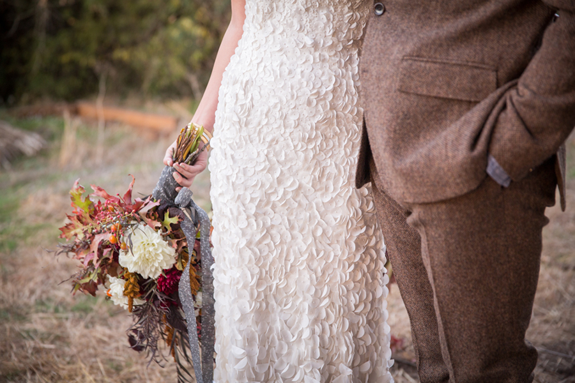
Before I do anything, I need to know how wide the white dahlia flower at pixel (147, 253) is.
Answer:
95 millimeters
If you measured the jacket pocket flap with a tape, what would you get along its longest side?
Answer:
144 millimeters
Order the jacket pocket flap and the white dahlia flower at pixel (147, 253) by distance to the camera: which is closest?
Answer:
the jacket pocket flap
